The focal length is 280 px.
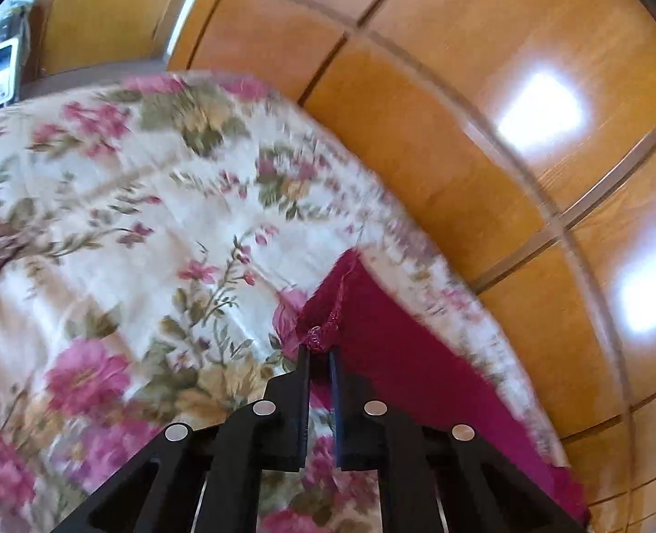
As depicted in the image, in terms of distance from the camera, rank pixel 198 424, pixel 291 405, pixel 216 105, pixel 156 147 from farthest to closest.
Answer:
pixel 216 105, pixel 156 147, pixel 198 424, pixel 291 405

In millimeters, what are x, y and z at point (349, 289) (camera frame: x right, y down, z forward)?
(14, 15, 179)

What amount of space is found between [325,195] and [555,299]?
338 millimetres

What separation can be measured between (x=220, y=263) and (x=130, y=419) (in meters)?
0.094

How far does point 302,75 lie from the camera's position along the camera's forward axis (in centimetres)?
38.5

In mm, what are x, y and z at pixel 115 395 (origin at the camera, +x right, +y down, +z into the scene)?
(-89, 53, 85)

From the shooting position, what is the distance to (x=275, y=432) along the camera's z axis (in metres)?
0.068

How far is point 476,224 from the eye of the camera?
0.337 metres

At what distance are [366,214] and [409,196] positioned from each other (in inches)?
5.74

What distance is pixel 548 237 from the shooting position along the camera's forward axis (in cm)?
28.1

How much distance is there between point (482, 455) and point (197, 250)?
0.156 metres

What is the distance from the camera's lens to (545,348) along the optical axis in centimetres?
32.0

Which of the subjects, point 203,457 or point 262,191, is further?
point 262,191

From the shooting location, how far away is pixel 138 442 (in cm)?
8.0

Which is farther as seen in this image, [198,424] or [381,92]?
[381,92]

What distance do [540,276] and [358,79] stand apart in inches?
14.61

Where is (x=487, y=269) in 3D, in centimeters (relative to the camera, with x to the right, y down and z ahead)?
(22.1, 0.2, 34.8)

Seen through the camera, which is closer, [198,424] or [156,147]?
[198,424]

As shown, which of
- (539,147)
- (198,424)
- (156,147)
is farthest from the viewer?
(539,147)

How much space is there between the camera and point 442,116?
30.7 centimetres

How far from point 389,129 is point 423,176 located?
3.18 inches

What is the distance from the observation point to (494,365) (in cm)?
24.7

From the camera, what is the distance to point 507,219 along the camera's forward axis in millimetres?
309
